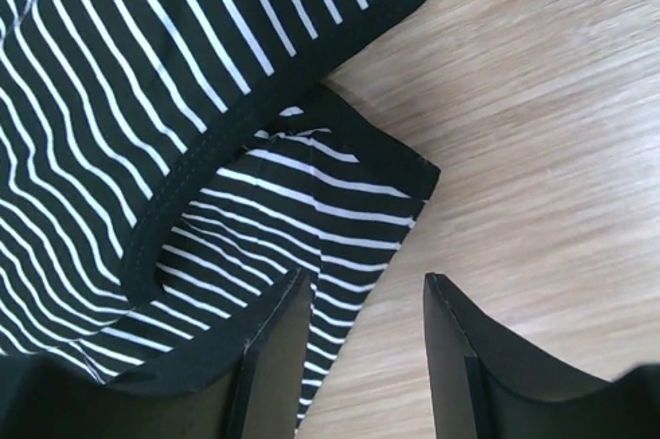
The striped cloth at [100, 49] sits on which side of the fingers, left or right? left
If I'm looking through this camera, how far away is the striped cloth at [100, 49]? ~6.3 inches
